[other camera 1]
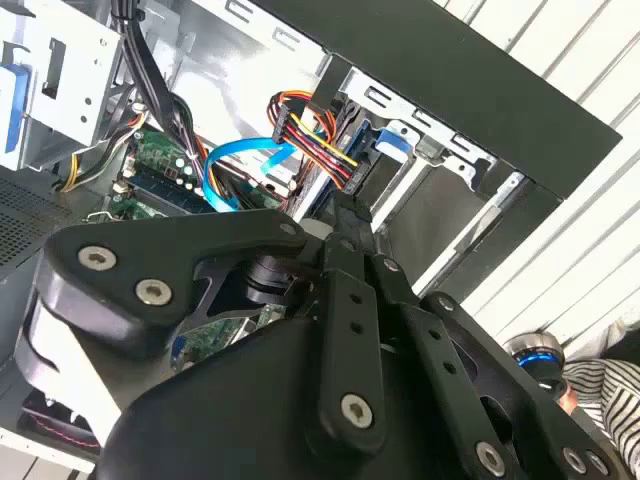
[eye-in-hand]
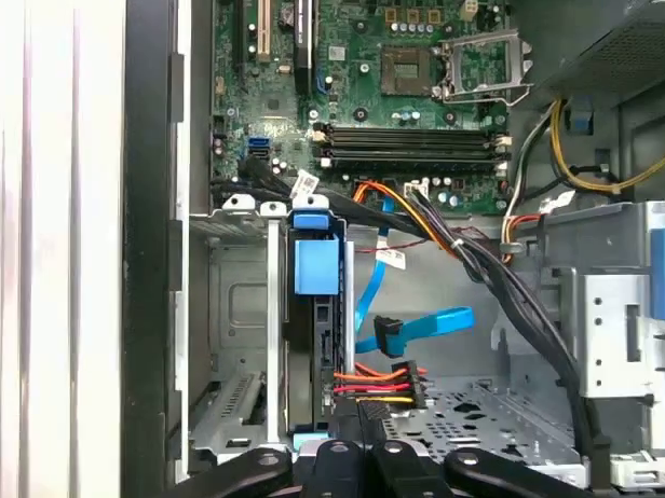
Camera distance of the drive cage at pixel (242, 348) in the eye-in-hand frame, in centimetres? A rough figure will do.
32 centimetres.
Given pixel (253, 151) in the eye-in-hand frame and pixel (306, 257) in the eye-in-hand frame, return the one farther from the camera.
Pixel (253, 151) in the eye-in-hand frame.
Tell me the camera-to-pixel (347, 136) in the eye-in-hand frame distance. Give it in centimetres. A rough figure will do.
31 centimetres.
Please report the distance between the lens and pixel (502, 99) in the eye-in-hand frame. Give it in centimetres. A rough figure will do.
33 centimetres.
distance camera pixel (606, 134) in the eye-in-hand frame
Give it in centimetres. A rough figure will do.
34 centimetres.
